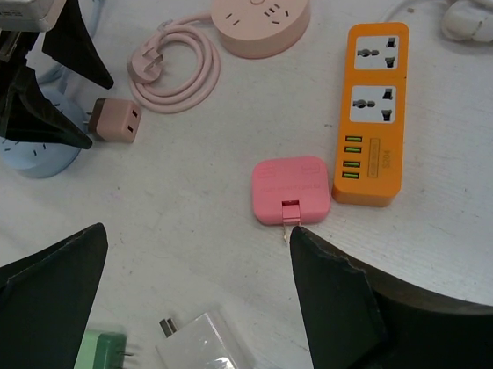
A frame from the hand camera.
Prompt: A horizontal scan of the image sees the pink adapter at 291,186 before the white adapter at 205,359. At which edge, left or right, does the scan finish?
Response: left

Prompt: For a person standing where the camera is and facing the same way, which hand, left or right, is nearer to the round blue socket at 39,160?
Response: left

Prompt: After rotating the image 180 degrees, would the round blue socket at 39,160 be shown higher than the green plug at 99,364?
Response: no

Prompt: If the frame were rotated by two half-turns, where would the white adapter at 205,359 sit relative to the round blue socket at 39,160, left or right?
Response: right

